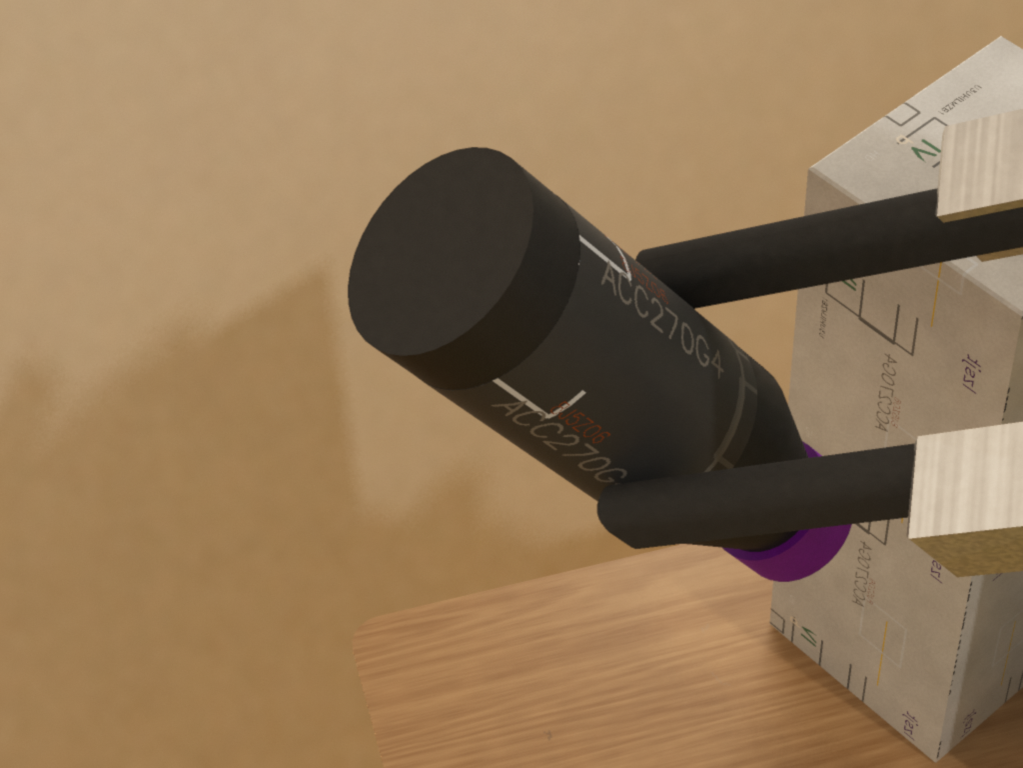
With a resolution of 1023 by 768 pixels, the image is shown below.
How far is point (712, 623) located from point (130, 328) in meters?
0.337

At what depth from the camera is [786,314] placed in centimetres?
125.3

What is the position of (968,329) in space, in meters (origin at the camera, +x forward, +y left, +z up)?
(0.570, -0.113, 0.013)

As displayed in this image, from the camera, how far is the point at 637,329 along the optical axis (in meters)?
0.442

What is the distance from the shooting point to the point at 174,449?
1036mm

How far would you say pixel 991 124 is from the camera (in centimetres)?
43.9

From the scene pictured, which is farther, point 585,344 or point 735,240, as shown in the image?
point 735,240

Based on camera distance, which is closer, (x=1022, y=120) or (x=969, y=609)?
(x=1022, y=120)

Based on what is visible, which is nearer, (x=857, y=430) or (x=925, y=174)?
(x=925, y=174)

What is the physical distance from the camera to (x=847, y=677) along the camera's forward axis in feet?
2.348

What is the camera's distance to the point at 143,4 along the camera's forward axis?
0.862 metres

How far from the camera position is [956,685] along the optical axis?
0.673 metres

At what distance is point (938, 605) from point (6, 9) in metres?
0.401

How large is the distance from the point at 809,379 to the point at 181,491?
0.482m

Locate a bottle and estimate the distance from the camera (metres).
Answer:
(567,343), 0.429 metres

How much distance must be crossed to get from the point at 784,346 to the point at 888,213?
0.831 meters

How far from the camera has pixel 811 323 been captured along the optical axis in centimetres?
62.4

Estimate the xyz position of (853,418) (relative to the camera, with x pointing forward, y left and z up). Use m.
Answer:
(0.633, -0.094, -0.009)
